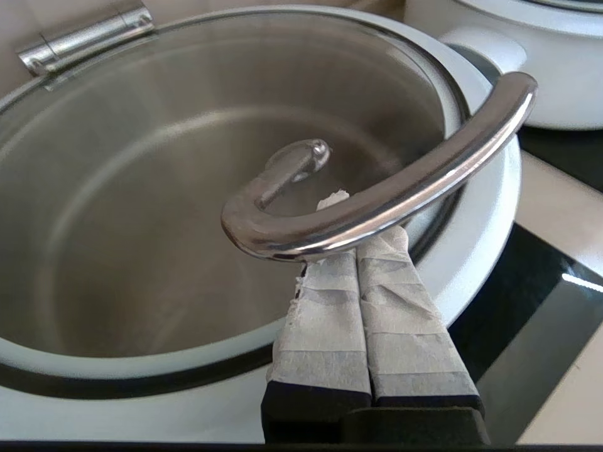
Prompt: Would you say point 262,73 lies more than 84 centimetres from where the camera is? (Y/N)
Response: N

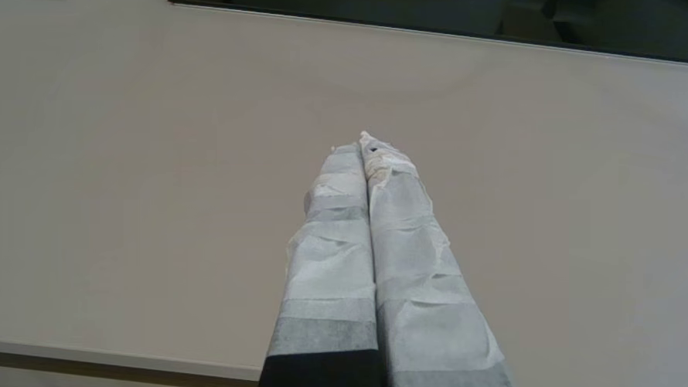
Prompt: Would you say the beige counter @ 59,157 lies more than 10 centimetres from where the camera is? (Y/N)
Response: Y

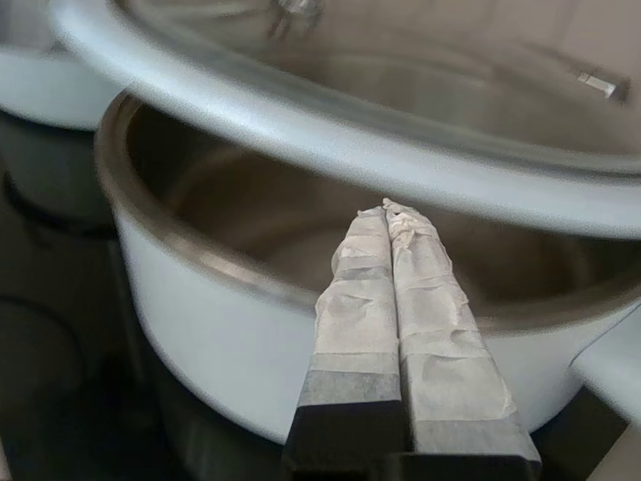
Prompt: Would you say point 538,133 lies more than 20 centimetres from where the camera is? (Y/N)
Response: Y

